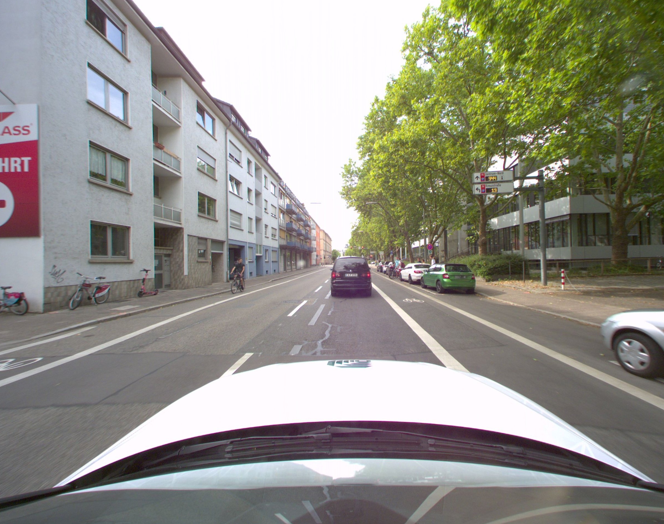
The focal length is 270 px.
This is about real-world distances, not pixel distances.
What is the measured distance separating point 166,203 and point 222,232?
15.8 ft

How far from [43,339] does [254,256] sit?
20788 mm

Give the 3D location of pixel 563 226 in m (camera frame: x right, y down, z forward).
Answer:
(22.75, -3.41, 25.01)

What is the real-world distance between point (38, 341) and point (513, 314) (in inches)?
453

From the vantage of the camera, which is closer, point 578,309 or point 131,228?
point 578,309

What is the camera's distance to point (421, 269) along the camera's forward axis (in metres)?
16.7

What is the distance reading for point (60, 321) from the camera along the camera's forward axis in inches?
300

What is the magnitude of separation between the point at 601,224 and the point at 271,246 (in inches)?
1357

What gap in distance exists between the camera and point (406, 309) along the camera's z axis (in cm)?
819

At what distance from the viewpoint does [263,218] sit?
1163 inches

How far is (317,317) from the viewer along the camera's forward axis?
7323 millimetres

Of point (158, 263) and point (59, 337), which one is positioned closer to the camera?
point (59, 337)

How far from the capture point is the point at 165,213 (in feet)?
46.6

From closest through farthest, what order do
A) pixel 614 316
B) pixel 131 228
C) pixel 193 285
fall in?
pixel 614 316 < pixel 131 228 < pixel 193 285

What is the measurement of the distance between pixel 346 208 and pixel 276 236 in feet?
38.7

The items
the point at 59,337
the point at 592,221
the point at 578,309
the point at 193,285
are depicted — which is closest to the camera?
the point at 59,337

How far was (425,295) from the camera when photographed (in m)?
11.6

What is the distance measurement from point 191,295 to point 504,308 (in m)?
13.1

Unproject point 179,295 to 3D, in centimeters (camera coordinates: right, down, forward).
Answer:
(-705, 155, 1277)

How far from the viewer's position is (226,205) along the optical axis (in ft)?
68.3

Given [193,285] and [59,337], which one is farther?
[193,285]

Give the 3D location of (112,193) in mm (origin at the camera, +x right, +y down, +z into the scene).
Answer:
(-8639, -2697, 10971)

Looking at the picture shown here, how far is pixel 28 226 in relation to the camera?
8.63m
